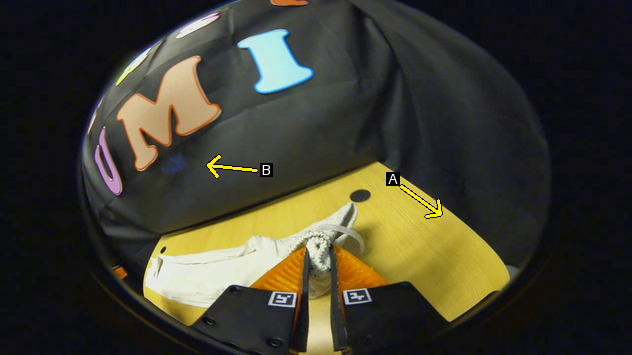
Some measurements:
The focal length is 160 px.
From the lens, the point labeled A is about 26.8 cm away.
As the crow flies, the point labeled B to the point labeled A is 63.2 cm.
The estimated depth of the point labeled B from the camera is 39.6 cm.
